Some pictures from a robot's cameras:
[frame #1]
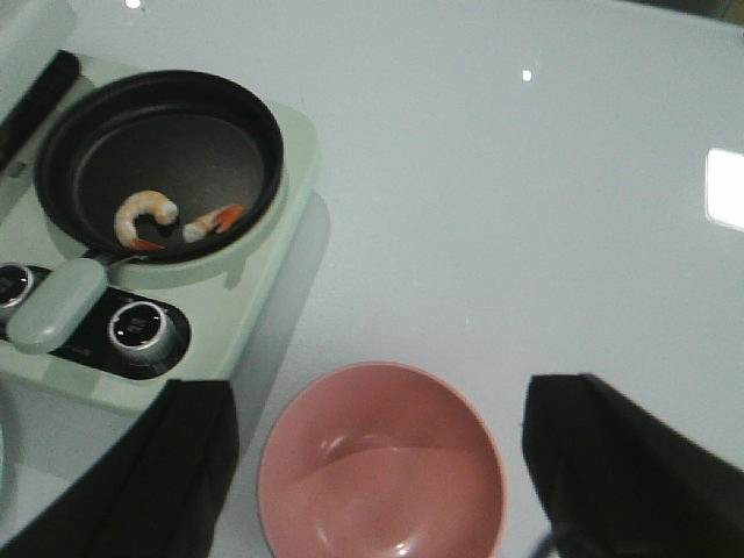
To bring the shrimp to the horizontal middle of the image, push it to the right.
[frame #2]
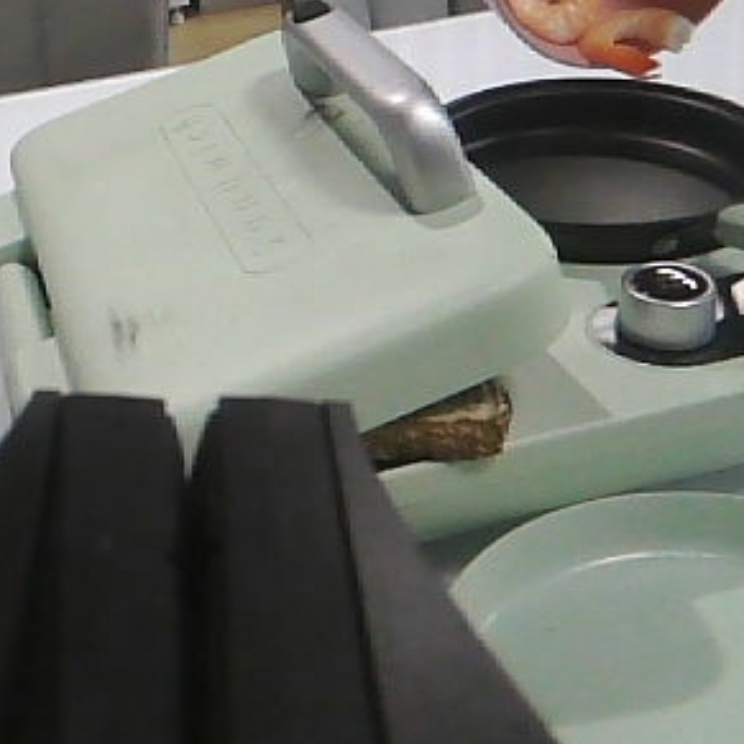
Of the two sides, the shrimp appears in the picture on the right.
